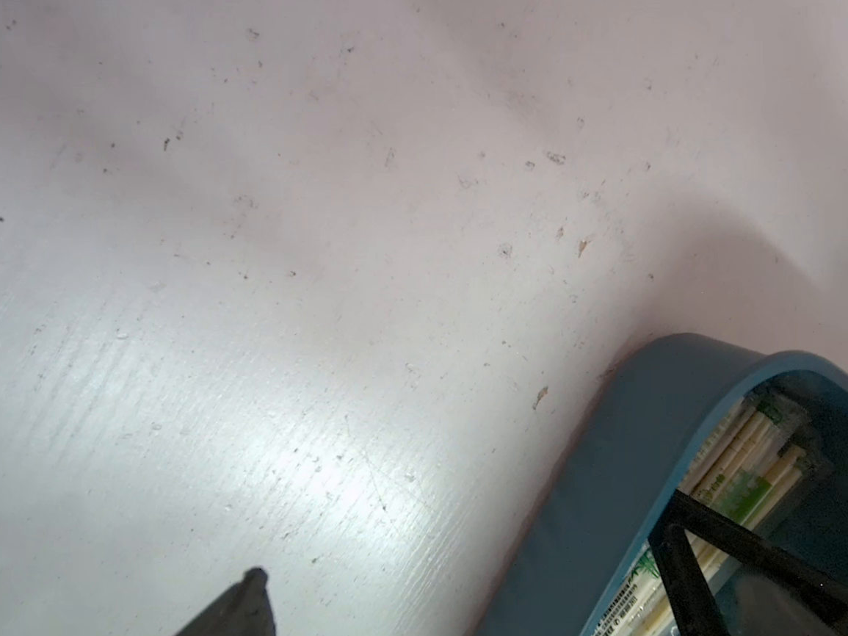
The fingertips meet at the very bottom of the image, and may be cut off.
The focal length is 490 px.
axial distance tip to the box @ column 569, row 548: 7.7 cm.
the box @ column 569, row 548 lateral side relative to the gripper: Right.
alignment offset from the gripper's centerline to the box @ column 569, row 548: Right 2.9 cm, down 7.2 cm.
